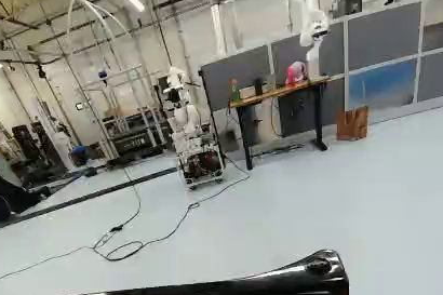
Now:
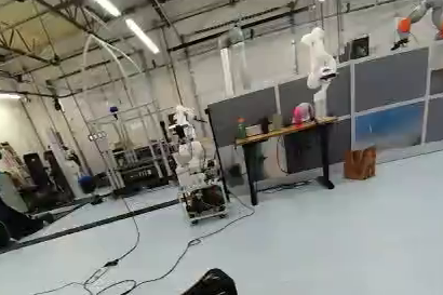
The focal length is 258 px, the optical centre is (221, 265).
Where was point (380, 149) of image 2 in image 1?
[373, 109]
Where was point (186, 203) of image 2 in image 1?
[183, 170]
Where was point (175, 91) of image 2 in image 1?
[164, 52]
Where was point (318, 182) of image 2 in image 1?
[311, 144]
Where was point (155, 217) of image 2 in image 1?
[153, 185]
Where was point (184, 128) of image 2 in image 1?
[178, 91]
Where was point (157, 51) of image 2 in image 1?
[142, 8]
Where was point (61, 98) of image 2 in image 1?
[44, 65]
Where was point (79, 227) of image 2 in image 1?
[79, 198]
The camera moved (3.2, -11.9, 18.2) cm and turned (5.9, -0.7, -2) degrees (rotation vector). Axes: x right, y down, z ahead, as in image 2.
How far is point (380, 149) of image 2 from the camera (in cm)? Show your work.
Match in image 1: (373, 109)
Lens distortion: small
Corrected for the turn = (373, 109) rotated by (-5.9, 0.7, 2) degrees = (374, 147)
Shift in x = 374 − 380 = -6 px, too small to triangulate
Estimated depth ≈ 327.5 cm
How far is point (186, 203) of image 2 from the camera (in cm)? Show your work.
Match in image 1: (183, 170)
Lens distortion: small
Corrected for the turn = (183, 170) rotated by (-5.9, 0.7, 2) degrees = (190, 198)
Shift in y = 198 − 203 = -5 px, too small to triangulate
Estimated depth ≈ 291.6 cm
